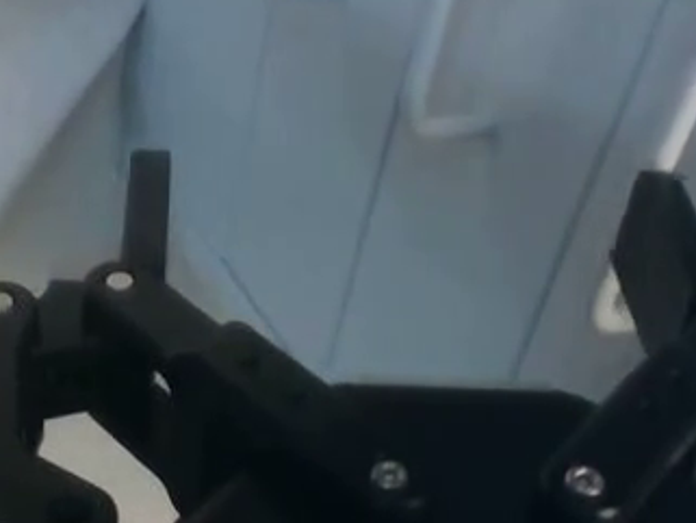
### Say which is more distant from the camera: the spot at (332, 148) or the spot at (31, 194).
The spot at (31, 194)

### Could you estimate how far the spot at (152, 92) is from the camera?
20.5in

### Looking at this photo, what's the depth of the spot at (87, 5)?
19.7in

